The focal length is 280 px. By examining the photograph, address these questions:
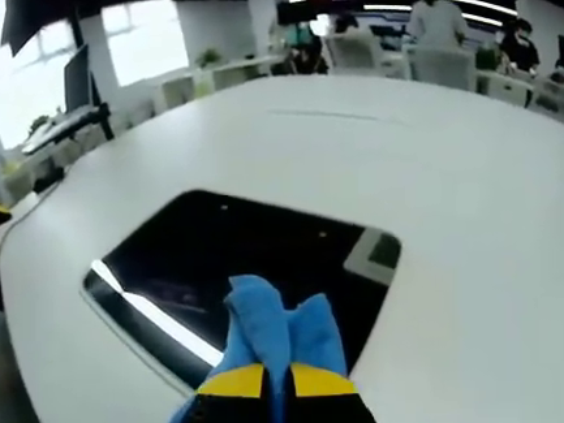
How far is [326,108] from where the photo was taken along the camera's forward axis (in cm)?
53.8

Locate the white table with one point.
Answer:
(508, 212)

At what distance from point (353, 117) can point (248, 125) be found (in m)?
0.193

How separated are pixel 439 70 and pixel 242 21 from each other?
18.552 ft

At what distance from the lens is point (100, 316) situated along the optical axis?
164 mm

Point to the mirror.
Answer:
(237, 257)

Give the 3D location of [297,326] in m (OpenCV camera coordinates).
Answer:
(0.008, 0.053, 0.120)

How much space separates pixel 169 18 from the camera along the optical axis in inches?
163.34

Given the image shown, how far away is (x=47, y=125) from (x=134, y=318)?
2.458m

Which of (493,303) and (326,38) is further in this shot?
(326,38)

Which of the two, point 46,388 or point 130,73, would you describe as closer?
point 46,388

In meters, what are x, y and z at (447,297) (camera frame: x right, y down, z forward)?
(0.107, 0.051, 0.148)

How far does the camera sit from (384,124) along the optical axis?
0.430m

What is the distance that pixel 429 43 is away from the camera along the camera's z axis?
1.692 m

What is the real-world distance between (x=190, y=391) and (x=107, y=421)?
0.195 ft

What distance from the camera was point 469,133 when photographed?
0.390 meters

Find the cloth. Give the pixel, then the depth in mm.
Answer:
[275, 323], 116 mm

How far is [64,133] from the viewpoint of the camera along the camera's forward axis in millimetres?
688

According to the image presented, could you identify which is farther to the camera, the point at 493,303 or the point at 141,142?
the point at 141,142

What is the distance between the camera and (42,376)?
116 millimetres
